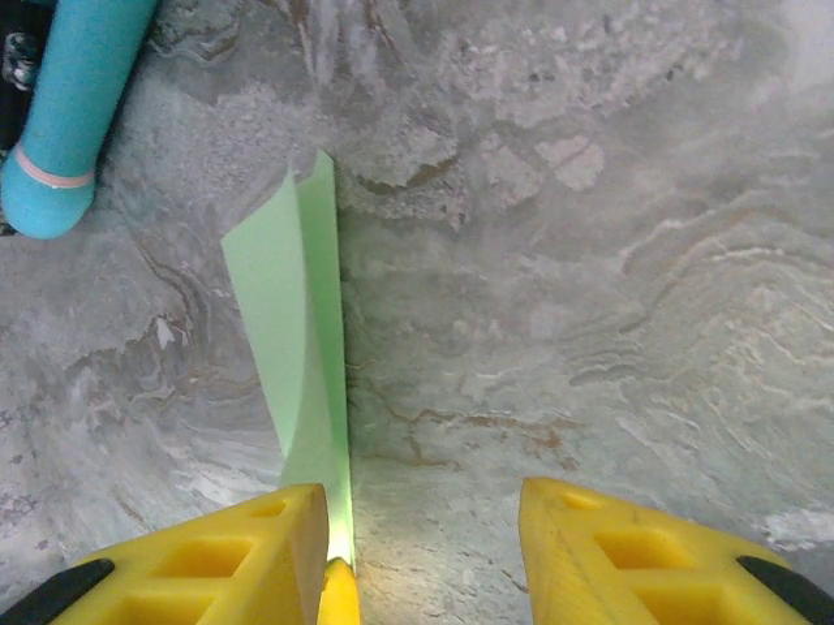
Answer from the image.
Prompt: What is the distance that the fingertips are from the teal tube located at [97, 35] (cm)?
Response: The gap from the gripper tips to the teal tube is around 24.9 centimetres.

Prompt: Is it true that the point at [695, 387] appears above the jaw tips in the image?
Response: Yes.

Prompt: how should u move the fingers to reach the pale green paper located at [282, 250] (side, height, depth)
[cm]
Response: Reaching the pale green paper means the fingers travel 5.4 centimetres left, 0.9 centimetres up and 12.0 centimetres forward.

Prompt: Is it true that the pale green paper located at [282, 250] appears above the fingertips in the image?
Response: Yes.

